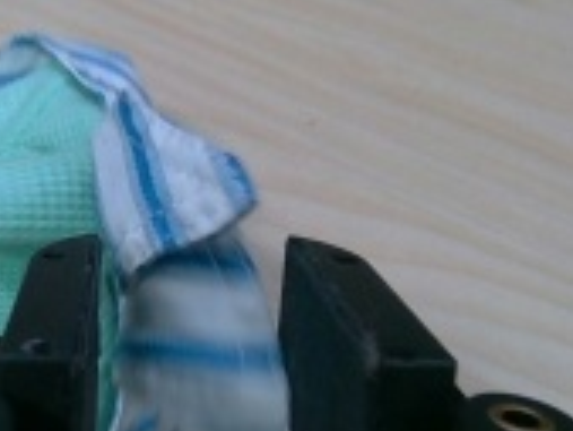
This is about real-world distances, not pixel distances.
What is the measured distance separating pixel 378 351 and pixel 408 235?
0.16 metres

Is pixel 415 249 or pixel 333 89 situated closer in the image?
pixel 415 249

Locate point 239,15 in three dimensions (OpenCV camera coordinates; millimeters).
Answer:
(-19, -74, 277)

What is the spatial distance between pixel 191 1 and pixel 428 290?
0.454ft

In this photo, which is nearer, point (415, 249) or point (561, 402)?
point (561, 402)

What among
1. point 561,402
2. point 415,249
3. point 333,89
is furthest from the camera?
point 333,89

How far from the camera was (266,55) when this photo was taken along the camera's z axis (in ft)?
0.88

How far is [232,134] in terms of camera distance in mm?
245

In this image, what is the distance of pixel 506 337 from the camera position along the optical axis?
216 mm

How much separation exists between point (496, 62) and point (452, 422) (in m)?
0.22

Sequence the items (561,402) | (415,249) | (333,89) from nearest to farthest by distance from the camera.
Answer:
(561,402), (415,249), (333,89)

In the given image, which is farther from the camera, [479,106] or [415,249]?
[479,106]

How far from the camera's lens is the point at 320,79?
0.864 feet

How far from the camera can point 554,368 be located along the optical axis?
213 mm

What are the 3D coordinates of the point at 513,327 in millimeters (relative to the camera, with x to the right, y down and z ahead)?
(60, 31, 218)

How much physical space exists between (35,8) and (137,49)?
0.147 feet

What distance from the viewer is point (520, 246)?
23.4cm

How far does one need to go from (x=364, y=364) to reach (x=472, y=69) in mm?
216

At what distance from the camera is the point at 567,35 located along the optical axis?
0.946 ft

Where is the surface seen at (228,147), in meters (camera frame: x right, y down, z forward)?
(-0.019, -0.022, 0.241)

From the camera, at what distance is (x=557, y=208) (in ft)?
0.80

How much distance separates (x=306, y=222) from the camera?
0.23m

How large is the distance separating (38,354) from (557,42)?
0.26 m
